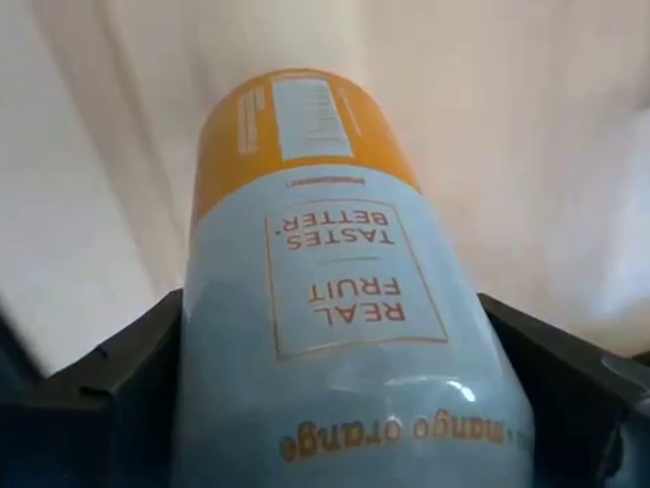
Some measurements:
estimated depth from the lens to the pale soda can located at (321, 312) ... 7.2 centimeters.
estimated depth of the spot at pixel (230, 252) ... 8.6 centimeters.
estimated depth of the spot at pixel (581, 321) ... 29.2 centimeters.
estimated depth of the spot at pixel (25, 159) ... 17.3 centimeters.
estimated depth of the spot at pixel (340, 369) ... 6.6 centimeters.
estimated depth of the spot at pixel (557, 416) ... 8.4 centimeters.
